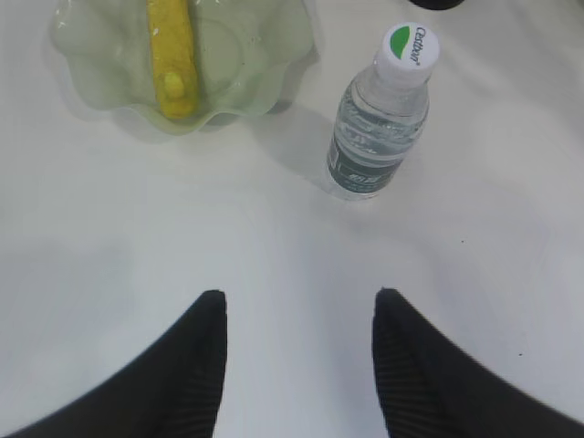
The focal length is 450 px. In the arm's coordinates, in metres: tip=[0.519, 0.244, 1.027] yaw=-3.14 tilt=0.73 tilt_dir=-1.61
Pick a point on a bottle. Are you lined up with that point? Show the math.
Bottle: at (376, 128)
Where the gripper would land if lowered vertically: (282, 356)
Gap right in the picture ≈ 0.053 m
Gap up in the picture ≈ 0.133 m
Picture right, in the arm's axes = (cos(yaw), sin(yaw)) = (cos(-3.14), sin(-3.14)) = (-1.000, -0.002)
Picture up, in the arm's axes = (-sin(yaw), cos(yaw)) = (0.002, -1.000)
Move = gap right × picture right + gap up × picture up = 0.053 × (-1.000, -0.002) + 0.133 × (0.002, -1.000) = (-0.053, -0.133) m
Goal = tip + move = (0.519, 0.244) + (-0.053, -0.133) = (0.466, 0.111) m
Length of the move = √((-0.053)² + (-0.133)²) = 0.143 m
Lined up (within 0.02 m)? 0.143 ≥ 0.02, so no
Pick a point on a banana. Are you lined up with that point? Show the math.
Banana: at (172, 46)
Where the gripper would land if lowered vertically: (282, 356)
Gap right in the picture ≈ -0.105 m
Gap up in the picture ≈ 0.255 m
Picture right, in the arm's axes = (cos(yaw), sin(yaw)) = (cos(-3.14), sin(-3.14)) = (-1.000, -0.002)
Picture up, in the arm's axes = (-sin(yaw), cos(yaw)) = (0.002, -1.000)
Move = gap right × picture right + gap up × picture up = -0.105 × (-1.000, -0.002) + 0.255 × (0.002, -1.000) = (0.106, -0.255) m
Goal = tip + move = (0.519, 0.244) + (0.106, -0.255) = (0.625, -0.011) m
Length of the move = √(0.106² + (-0.255)²) = 0.276 m
Lined up (within 0.02 m)? 0.276 ≥ 0.02, so no
